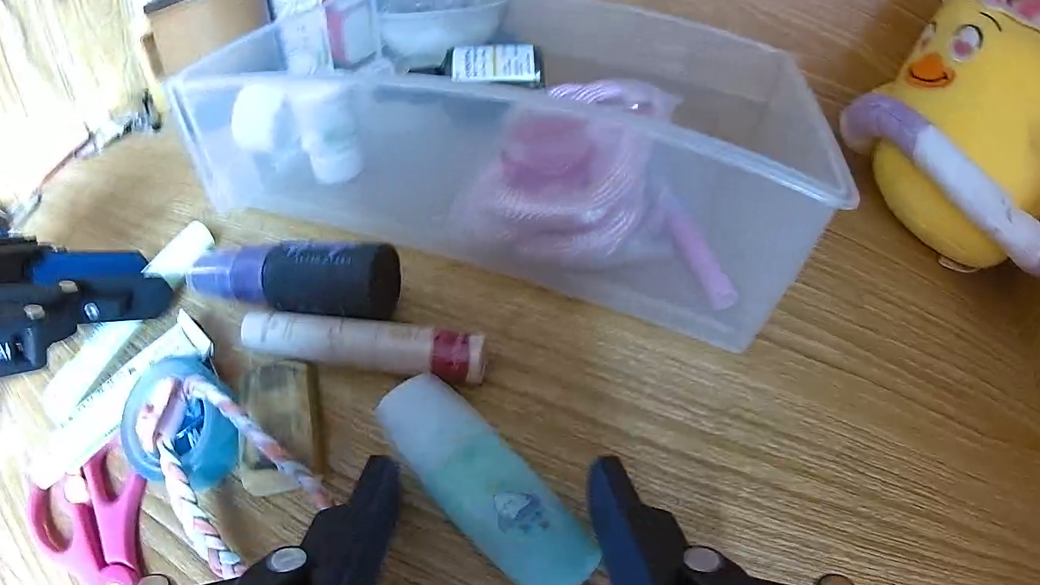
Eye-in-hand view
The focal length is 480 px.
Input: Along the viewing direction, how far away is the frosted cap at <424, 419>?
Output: Roughly 12.3 cm from the viewpoint.
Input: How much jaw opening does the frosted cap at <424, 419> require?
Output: 2.3 cm or so.
